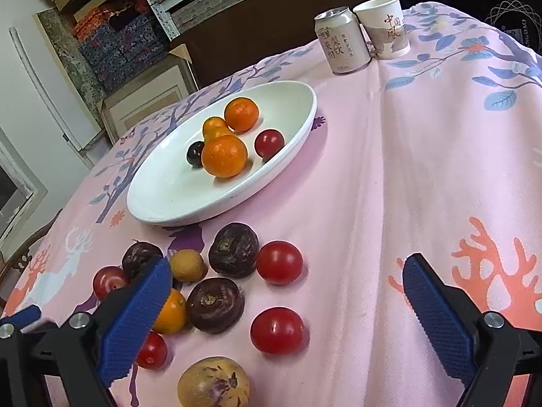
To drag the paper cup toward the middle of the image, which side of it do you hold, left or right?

Left

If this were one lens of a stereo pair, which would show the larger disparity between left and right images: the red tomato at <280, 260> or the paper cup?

The red tomato

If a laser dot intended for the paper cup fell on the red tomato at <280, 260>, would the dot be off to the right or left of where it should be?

Left

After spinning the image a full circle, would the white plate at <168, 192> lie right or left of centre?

Left

